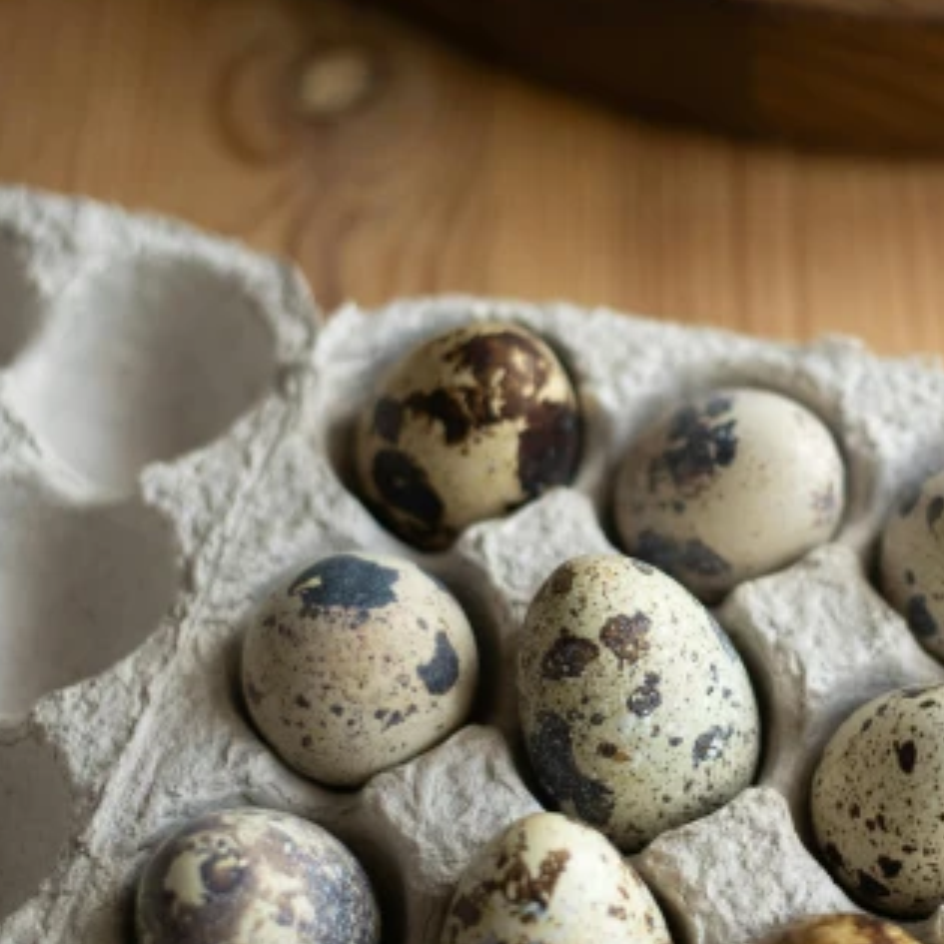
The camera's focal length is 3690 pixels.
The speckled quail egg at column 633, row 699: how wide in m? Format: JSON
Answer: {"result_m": 0.025}
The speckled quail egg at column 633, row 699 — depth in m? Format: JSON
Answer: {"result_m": 0.398}
